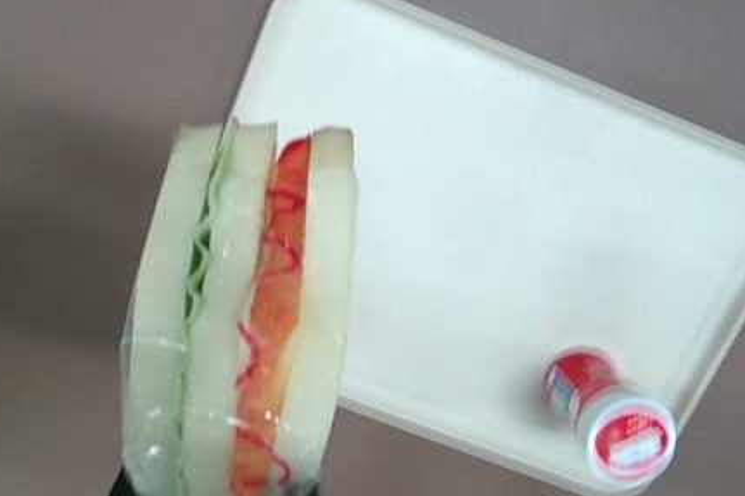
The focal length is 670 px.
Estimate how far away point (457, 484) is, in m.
0.50
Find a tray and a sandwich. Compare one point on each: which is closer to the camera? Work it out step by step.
Tray: pixel (545, 215), depth ≈ 45.2 cm
Sandwich: pixel (242, 292), depth ≈ 13.8 cm
Comparison: 13.8 < 45.2
Closer: sandwich
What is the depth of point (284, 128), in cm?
44.2
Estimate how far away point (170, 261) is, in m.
0.14
